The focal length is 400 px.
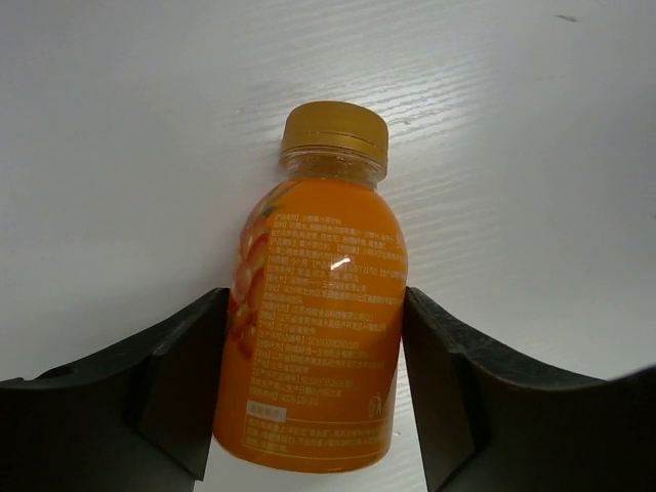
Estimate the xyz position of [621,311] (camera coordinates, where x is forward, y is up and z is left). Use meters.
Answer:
(0.201, -0.030, -0.148)

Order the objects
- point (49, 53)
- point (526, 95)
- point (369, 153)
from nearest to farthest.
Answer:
point (369, 153), point (49, 53), point (526, 95)

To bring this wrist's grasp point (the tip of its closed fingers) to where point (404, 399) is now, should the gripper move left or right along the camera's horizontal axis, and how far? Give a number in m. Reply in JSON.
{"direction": "right", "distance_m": 0.040}

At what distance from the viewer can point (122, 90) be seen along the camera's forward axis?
0.524ft

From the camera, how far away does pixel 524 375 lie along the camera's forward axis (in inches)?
2.68

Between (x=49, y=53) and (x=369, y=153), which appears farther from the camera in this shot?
(x=49, y=53)

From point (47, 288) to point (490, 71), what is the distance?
212mm

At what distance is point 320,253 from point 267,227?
1.9 centimetres

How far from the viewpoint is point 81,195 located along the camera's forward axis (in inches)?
6.33

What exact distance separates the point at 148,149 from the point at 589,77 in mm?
204

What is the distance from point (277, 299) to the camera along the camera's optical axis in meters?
0.115

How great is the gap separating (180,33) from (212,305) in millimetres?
114

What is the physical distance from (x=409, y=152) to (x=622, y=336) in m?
0.146

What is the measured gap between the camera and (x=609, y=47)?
0.619 ft

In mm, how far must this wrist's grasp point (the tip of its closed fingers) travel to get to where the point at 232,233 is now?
48

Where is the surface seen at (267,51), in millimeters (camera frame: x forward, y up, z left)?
(166, 84, 27)

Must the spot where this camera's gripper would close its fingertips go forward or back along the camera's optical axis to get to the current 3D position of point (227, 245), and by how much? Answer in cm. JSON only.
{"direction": "forward", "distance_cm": 2.1}

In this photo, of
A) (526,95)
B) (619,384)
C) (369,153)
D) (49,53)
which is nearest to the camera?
(619,384)

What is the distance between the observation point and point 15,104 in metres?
0.155

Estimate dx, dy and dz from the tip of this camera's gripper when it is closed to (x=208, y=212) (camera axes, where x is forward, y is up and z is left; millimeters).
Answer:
(19, 33, 46)

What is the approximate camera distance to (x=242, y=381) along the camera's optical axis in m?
0.114

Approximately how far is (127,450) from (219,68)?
145mm

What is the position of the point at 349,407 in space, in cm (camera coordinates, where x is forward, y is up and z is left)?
(11.3, -4.4, -0.5)

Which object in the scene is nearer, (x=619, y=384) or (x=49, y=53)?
(x=619, y=384)

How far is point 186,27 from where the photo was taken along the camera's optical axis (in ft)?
0.529

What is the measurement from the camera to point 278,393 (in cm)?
11.0
